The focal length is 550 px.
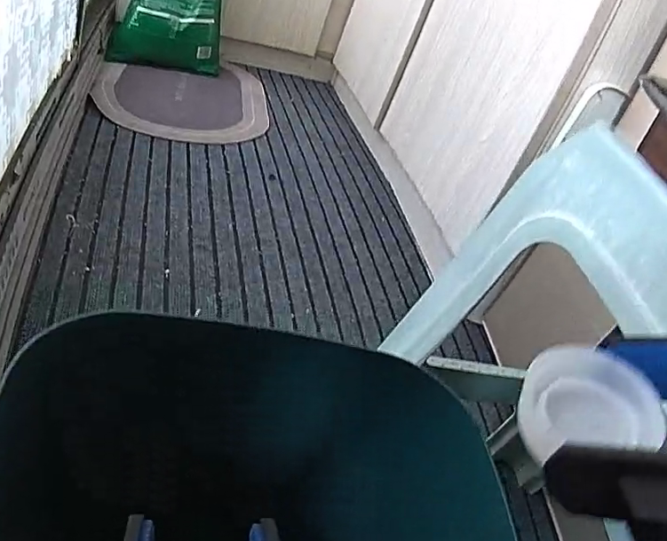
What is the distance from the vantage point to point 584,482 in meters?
0.101

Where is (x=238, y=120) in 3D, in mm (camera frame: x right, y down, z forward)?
(-179, -313, 1086)

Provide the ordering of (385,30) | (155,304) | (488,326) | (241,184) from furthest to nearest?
(385,30)
(241,184)
(488,326)
(155,304)

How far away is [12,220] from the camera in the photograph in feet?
1.651

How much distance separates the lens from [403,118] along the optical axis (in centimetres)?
103.4

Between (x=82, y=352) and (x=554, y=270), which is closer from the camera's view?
(x=82, y=352)

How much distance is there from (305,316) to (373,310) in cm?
11.1

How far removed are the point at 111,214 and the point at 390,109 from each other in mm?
614

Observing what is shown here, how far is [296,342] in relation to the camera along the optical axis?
25.3 cm

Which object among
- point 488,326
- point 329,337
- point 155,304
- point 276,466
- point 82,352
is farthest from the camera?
point 488,326

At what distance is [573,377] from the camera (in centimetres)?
12.9

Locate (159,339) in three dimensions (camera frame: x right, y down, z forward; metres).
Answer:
(-0.077, 0.030, 0.234)

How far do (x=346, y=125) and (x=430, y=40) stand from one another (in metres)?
0.351

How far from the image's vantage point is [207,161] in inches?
35.93

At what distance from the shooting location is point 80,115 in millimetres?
889

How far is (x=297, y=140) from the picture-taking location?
110.1 centimetres

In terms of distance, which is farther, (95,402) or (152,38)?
(152,38)

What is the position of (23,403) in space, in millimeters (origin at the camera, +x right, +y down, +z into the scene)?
(-121, 50, 185)

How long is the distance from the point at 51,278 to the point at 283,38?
102.3cm

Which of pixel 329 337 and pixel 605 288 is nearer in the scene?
pixel 605 288

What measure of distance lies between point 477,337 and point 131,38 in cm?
96.8

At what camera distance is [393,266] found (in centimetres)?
87.3

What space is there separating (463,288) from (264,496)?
181 mm
